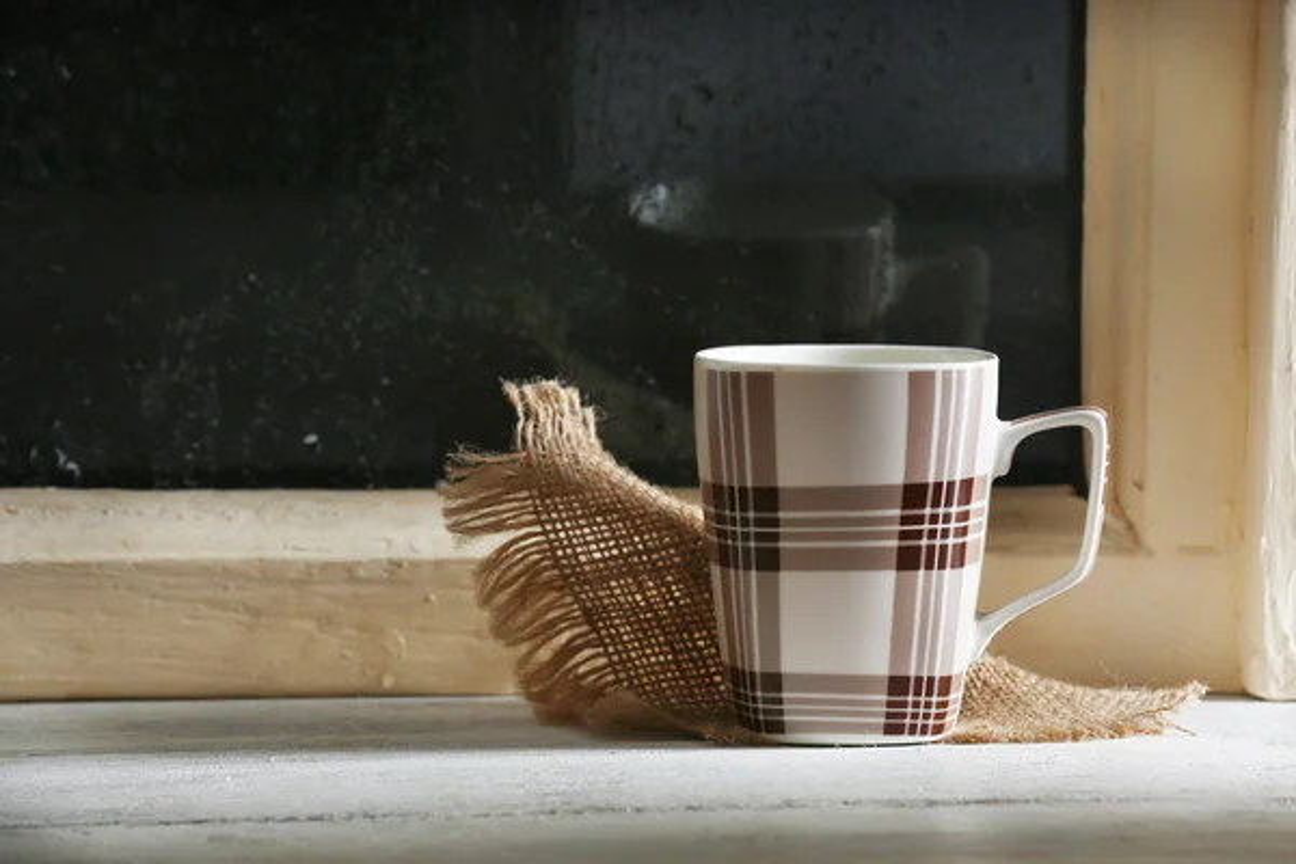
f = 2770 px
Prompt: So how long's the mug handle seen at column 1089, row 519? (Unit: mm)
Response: 74 millimeters

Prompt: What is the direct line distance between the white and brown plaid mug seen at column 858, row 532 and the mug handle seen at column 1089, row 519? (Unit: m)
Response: 0.076 meters

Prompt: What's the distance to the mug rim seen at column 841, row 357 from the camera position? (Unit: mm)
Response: 779 millimeters

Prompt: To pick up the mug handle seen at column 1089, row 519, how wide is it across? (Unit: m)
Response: 0.032 meters

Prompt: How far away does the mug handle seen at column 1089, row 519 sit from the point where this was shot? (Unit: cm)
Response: 76.2 centimeters

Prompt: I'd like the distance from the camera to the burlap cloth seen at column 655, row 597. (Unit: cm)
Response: 78.1 centimeters

